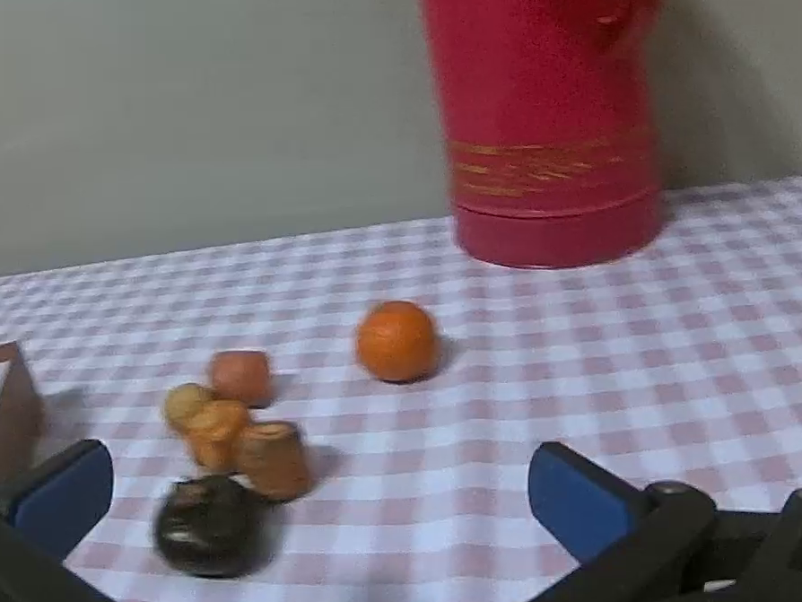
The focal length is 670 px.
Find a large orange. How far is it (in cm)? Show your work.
Position in the image: (396, 343)
Edge pixels: (356, 341), (439, 341)
Size in pixels = 439 − 356 = 83 px
True size ≈ 4.0 cm
Depth = focal length × true size ÷ size in pixels = 670 × 4.0 ÷ 83 = 32.3 cm
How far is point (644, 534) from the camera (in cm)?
7.4
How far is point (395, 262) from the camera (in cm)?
46.6
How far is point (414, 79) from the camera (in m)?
0.517
